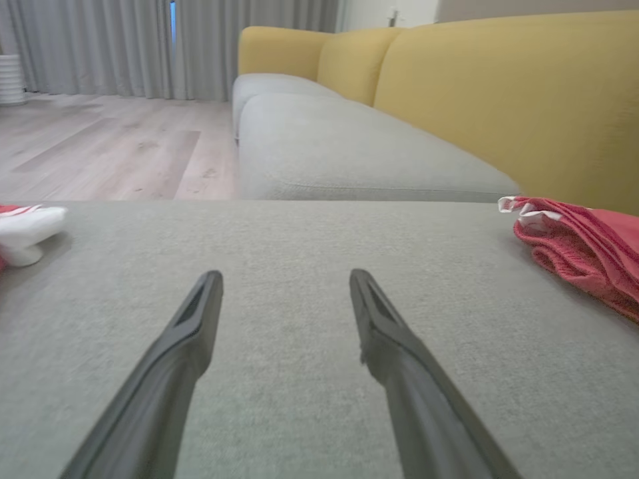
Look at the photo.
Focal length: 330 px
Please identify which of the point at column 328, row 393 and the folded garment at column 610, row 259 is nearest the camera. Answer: The point at column 328, row 393 is nearer.
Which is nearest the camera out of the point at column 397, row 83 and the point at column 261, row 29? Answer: The point at column 397, row 83 is the nearer one.
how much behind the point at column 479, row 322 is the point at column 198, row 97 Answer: 3023 mm.
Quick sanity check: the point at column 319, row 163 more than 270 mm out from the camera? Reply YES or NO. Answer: YES
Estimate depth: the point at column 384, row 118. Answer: Around 1118 mm.
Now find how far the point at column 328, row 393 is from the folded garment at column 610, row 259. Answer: Somewhere around 235 mm.
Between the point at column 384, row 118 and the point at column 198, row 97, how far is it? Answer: About 2775 mm apart.
